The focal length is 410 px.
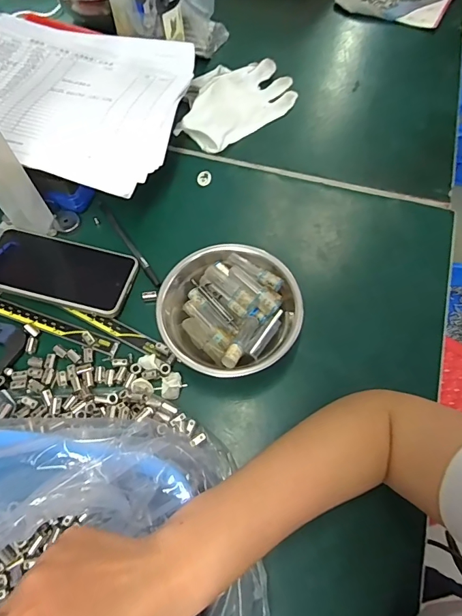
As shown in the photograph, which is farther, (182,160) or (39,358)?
(182,160)

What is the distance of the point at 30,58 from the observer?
0.49 metres

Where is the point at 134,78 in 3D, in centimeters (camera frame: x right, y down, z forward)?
(-11.5, -27.3, 48.7)

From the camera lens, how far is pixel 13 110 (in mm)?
443

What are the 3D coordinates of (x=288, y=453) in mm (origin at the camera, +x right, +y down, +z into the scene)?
(40, 102, 286)

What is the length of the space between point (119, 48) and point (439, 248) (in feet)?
1.51

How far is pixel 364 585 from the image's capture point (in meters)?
0.32

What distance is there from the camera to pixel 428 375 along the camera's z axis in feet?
1.27

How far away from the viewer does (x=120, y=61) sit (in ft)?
1.66

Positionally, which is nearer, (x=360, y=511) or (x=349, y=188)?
(x=360, y=511)

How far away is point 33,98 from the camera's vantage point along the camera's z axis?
1.499ft

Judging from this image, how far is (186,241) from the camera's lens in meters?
0.46

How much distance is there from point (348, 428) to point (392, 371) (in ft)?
0.40

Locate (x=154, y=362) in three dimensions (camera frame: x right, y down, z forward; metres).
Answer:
(-0.071, 0.050, 0.380)

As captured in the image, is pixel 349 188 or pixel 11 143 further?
pixel 349 188

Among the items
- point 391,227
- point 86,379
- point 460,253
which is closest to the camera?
point 86,379

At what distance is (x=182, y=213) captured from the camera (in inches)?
18.84

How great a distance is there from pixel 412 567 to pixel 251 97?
546mm

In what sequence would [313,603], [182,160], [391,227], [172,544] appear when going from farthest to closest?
[182,160], [391,227], [313,603], [172,544]

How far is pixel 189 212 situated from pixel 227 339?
0.584ft

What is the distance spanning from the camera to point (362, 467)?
28.3cm

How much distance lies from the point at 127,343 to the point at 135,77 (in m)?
0.32

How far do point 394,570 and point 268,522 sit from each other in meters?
0.15
